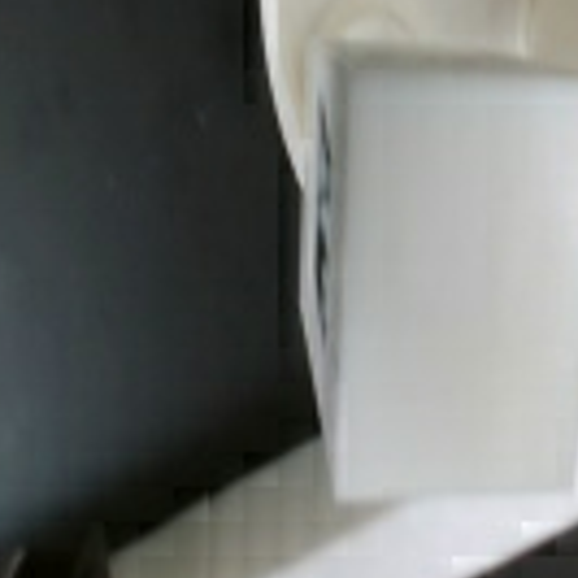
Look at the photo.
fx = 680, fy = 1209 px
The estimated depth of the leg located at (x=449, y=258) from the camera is 3.5 inches.
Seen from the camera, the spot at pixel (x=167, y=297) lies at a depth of 8.2 inches.
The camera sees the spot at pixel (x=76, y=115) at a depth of 7.6 inches.
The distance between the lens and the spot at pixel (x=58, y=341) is 8.4 inches.
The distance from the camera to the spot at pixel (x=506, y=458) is 3.8 inches.
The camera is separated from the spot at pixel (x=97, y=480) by 8.9 inches.
